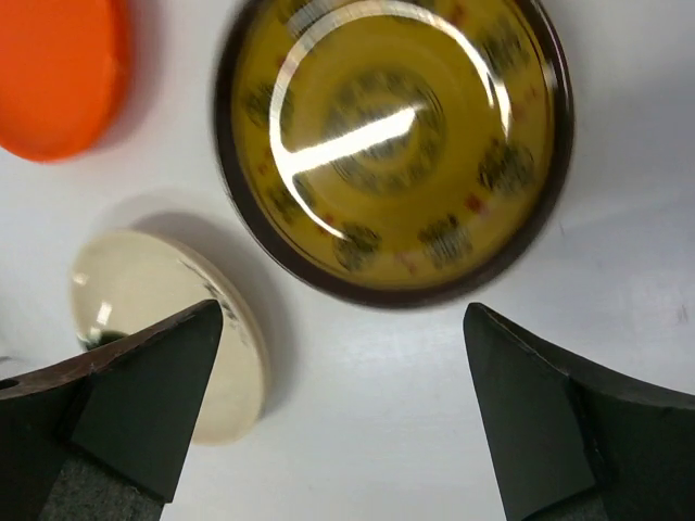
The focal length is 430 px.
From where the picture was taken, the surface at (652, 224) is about 16.7 cm away.
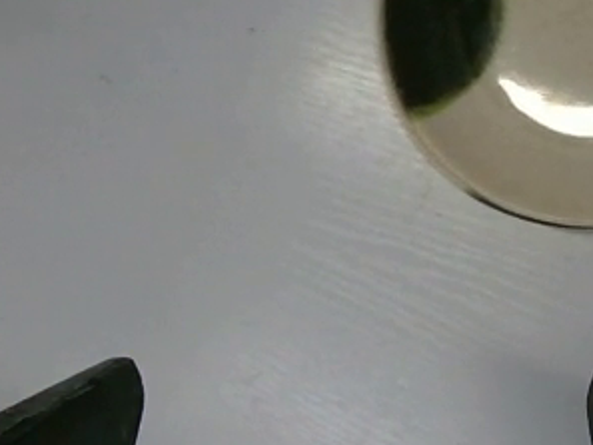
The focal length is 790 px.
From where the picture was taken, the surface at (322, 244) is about 31.9 cm away.
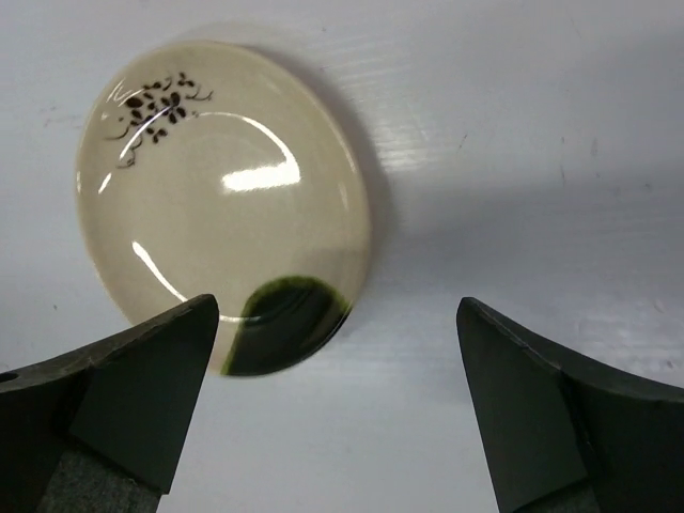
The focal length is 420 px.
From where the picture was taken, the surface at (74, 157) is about 22.4 cm away.
